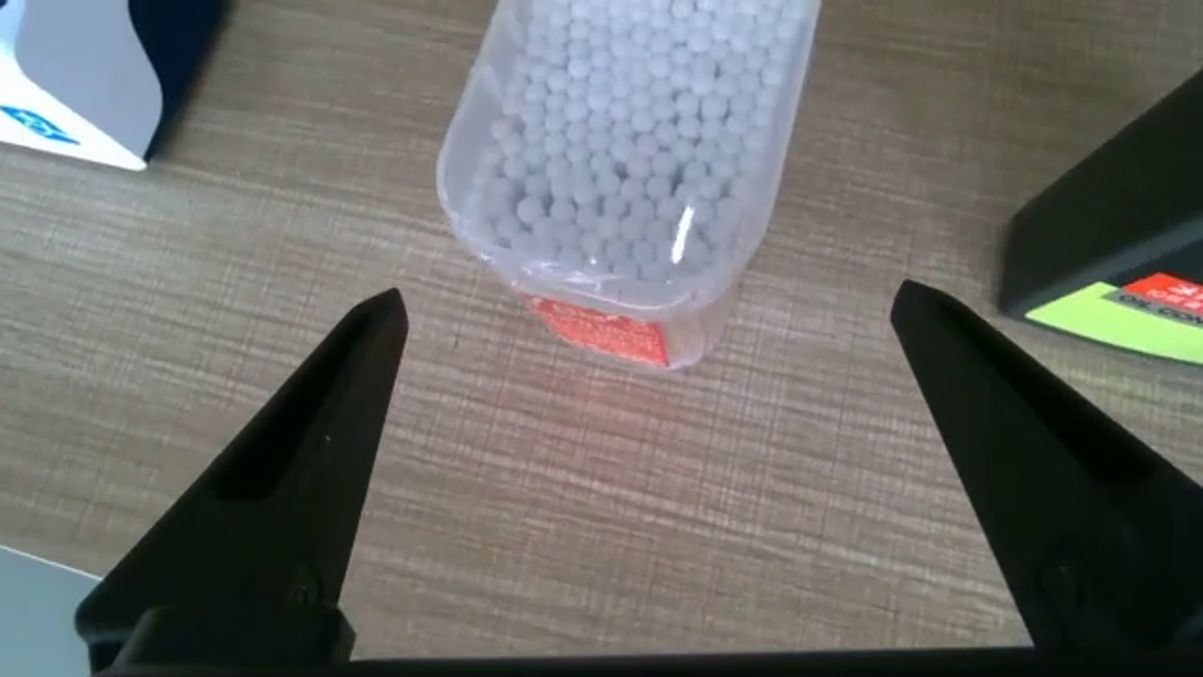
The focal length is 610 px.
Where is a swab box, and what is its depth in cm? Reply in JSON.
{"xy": [630, 188], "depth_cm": 10.8}
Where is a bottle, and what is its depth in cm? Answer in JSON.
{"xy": [1109, 245], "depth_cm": 12.8}
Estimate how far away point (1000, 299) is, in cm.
16.9
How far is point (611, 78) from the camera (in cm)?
11.1
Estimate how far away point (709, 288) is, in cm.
10.6
